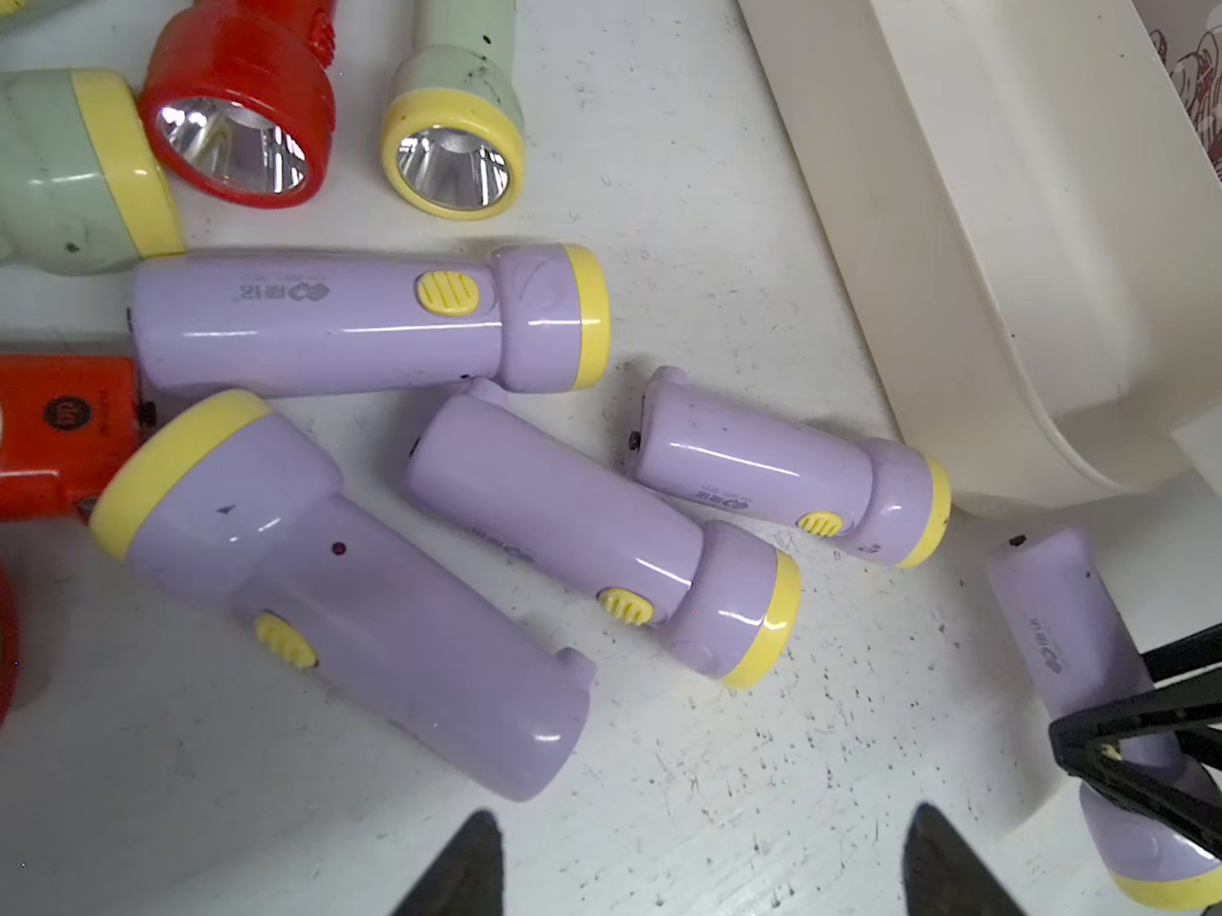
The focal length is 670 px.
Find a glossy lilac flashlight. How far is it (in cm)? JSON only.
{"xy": [681, 578], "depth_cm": 20.0}
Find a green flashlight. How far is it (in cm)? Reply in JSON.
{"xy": [15, 174], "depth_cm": 15.1}
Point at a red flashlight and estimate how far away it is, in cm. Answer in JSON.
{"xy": [238, 100], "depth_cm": 17.7}
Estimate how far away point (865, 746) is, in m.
0.256
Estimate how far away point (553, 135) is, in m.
0.275
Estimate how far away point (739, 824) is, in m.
0.225
